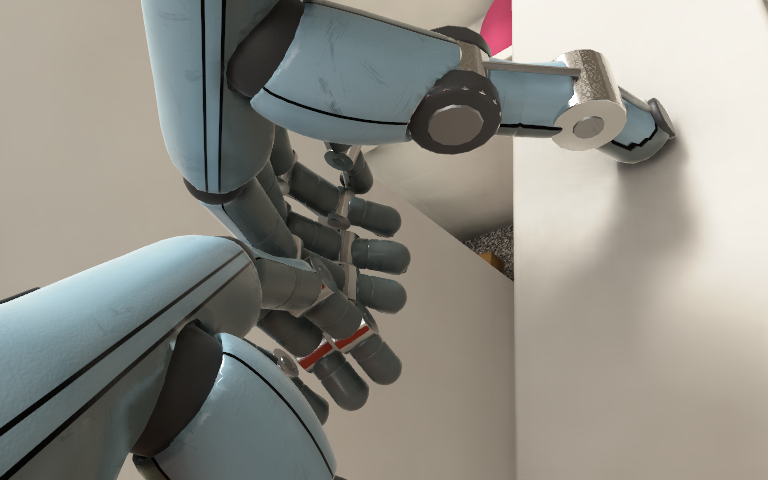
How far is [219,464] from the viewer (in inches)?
3.86

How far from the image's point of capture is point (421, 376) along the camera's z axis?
1.530 feet

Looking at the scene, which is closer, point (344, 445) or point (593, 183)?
point (593, 183)

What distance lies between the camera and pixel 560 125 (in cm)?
14.2

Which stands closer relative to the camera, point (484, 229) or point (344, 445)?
point (344, 445)

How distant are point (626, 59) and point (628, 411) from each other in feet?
0.36

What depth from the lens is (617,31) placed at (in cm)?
18.9

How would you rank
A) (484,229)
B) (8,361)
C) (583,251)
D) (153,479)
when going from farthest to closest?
(484,229), (583,251), (153,479), (8,361)

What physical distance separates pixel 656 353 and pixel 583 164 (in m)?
0.06

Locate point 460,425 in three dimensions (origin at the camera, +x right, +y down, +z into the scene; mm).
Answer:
(65, 159, 485)

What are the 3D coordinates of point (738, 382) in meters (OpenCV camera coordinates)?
(0.073, 0.029, 0.117)

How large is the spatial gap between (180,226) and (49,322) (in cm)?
27.8

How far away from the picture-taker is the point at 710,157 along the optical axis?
0.14 meters

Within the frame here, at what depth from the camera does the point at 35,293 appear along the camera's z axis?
0.09 meters

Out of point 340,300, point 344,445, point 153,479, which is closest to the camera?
point 153,479

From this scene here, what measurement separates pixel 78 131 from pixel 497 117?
0.27 meters

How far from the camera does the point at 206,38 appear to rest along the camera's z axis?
0.12 meters

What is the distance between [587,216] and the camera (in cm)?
16.2

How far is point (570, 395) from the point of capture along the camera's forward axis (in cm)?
14.1

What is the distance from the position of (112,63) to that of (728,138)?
1.084 ft

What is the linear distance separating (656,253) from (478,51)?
0.220ft

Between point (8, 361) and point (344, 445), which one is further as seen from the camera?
point (344, 445)

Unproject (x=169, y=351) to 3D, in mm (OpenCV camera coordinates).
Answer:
(-37, 19, 97)
